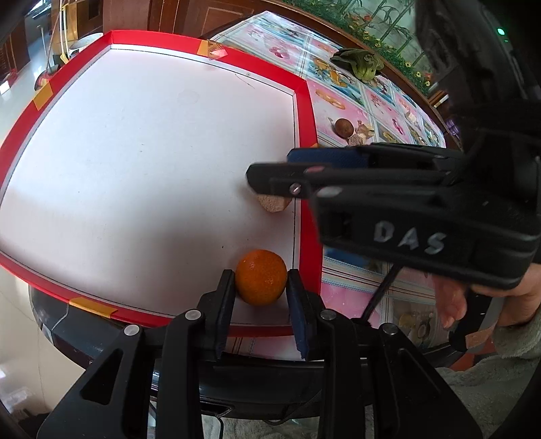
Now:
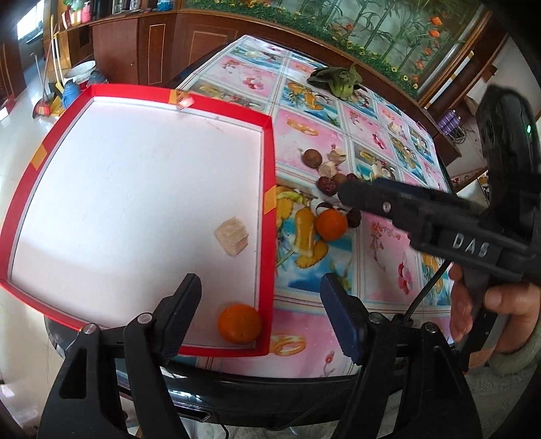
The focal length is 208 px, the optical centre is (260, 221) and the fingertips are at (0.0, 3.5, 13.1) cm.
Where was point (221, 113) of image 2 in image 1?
[253, 70]
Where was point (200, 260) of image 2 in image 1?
[230, 214]
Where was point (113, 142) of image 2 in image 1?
[131, 85]
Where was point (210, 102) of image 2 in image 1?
[243, 57]
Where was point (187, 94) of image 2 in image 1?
[220, 46]
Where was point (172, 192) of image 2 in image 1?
[200, 139]
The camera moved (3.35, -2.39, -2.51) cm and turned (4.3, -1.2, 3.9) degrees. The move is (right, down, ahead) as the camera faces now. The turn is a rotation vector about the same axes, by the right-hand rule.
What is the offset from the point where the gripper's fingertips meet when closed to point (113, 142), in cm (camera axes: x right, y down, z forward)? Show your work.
Match in image 1: (131, 85)
Lens distortion: too large to triangulate
Estimated depth: about 17.4 cm
Right of the camera: about -16.1 cm
Down from the camera: about -8.7 cm
From the fingertips = (right, down, depth) - fingertips = (-16.1, -8.7, 17.4) - (0.0, 3.5, 13.1) = (-16.1, -12.2, 4.3) cm
If I closed now, would that point be between the fingertips? no
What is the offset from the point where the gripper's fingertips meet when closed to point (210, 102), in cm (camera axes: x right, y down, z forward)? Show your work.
Match in image 1: (243, 57)
Lens distortion: large, but it has little effect on this depth
Corrected for the turn = (243, 57) rotated by (-4.3, 1.2, -3.9) degrees = (238, 82)
Parallax in x = 238 - 210 = 28 px
Pixels from centre = 238 - 260 = -22 px
Depth = (focal length * move right - pixels from centre * move ahead) / parallax = (208 * 3.35 - (-22) * (-2.51)) / 28 = (696.8 - 55.22) / 28 = 641.58 / 28 = 22.9 cm
Right of the camera: about -6.3 cm
Down from the camera: about -15.1 cm
From the fingertips = (right, down, depth) - fingertips = (-6.3, -15.1, 22.9) - (0.0, 3.5, 13.1) = (-6.3, -18.6, 9.8) cm
If I closed now, would that point be between the fingertips? no
